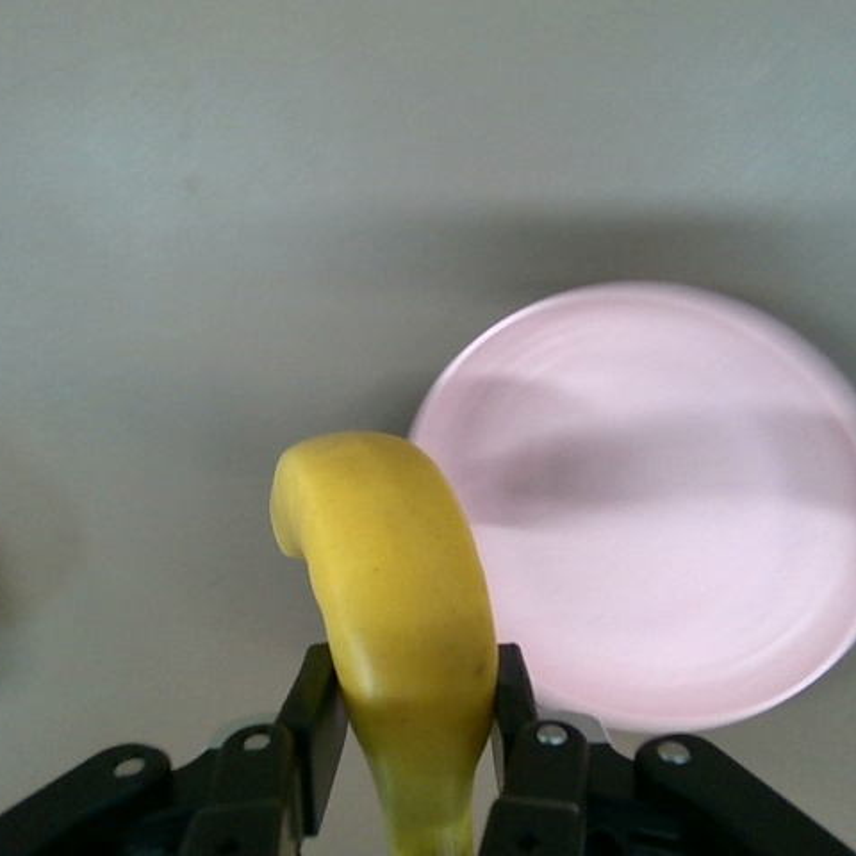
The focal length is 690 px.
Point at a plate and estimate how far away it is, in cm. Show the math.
Position in the image: (669, 473)
Edge pixels: (580, 289), (766, 708)
Span in the image = √((766 − 580)² + (708 − 289)²) = 458 px
True span ≈ 19.1 cm
Distance = focal length × true span / span in the image = 690 × 19.1 / 458 = 28.8 cm
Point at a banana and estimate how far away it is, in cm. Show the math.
Position in the image: (364, 507)
Edge pixels: (336, 433), (470, 800)
Span in the image = √((470 − 336)² + (800 − 433)²) = 391 px
True span ≈ 8.8 cm
Distance = focal length × true span / span in the image = 690 × 8.8 / 391 = 15.5 cm
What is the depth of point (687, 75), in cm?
25.6
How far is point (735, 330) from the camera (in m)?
0.258
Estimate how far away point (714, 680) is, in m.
0.304
